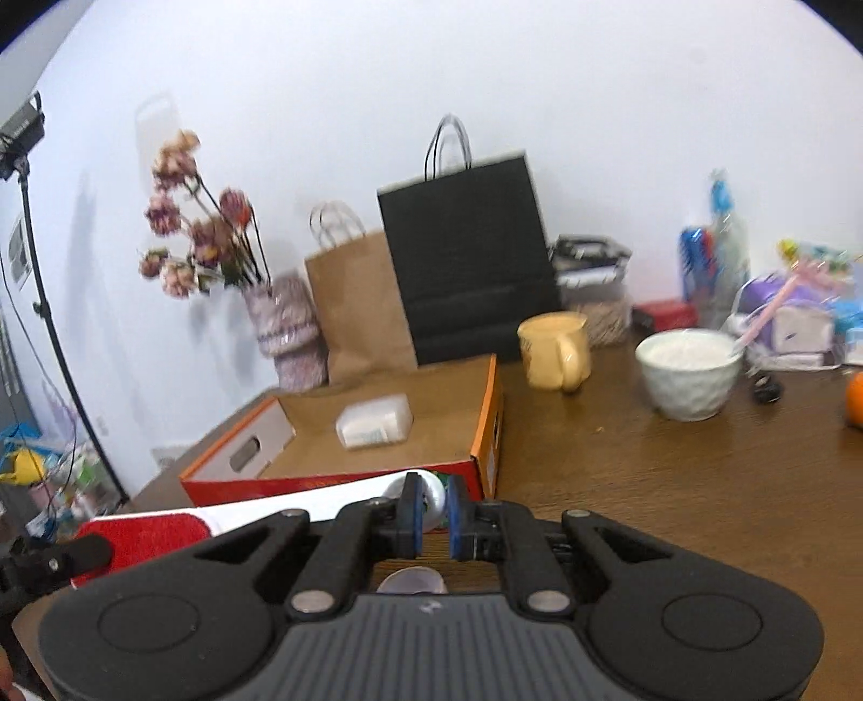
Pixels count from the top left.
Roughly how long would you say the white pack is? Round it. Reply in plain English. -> I'd guess 10 centimeters.
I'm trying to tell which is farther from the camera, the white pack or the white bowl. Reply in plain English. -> The white pack is deeper.
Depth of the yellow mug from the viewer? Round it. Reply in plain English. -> I'd say 49 centimeters.
